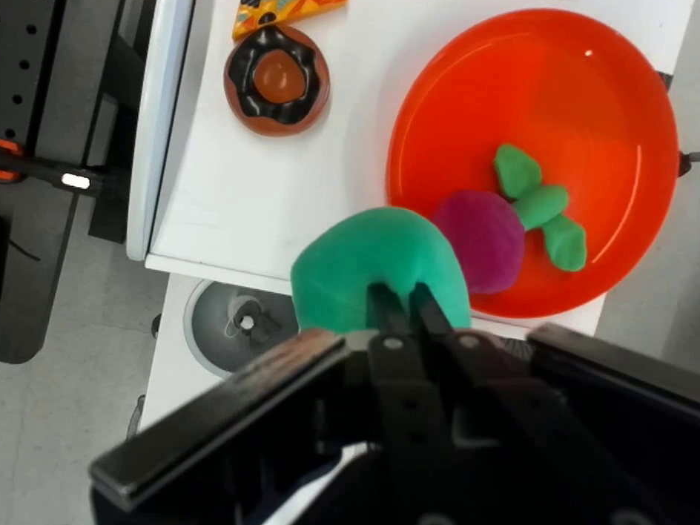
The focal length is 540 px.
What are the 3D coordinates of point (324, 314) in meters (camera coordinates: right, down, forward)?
(-0.009, 0.017, 0.177)

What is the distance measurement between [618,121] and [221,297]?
1.760 ft

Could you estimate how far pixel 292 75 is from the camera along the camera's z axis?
0.966ft

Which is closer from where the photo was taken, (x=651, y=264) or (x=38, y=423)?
(x=38, y=423)

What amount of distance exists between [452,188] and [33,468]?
1179mm

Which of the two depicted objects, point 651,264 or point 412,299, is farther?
point 651,264

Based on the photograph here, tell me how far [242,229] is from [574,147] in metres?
0.215

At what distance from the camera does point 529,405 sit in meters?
0.100

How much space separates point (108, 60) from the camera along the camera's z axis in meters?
0.393

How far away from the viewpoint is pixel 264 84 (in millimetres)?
293

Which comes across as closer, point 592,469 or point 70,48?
point 592,469

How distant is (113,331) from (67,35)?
0.848 m

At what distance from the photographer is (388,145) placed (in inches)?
13.26

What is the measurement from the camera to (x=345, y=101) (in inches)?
12.91

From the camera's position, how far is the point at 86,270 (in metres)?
1.080

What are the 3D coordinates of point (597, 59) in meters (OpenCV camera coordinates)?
(0.150, -0.124, 0.345)

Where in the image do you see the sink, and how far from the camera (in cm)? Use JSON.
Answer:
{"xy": [207, 319], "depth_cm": 73.3}

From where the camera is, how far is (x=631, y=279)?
134.0 cm
